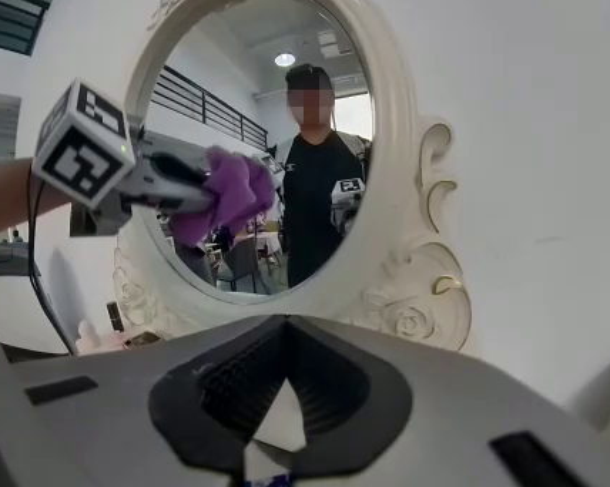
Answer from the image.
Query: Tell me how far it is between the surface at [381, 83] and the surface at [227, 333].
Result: 270 millimeters.
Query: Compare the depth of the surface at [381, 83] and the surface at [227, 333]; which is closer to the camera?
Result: The surface at [227, 333].
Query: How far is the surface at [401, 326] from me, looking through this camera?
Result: 235 millimeters.
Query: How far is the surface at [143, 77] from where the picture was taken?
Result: 288 millimeters.
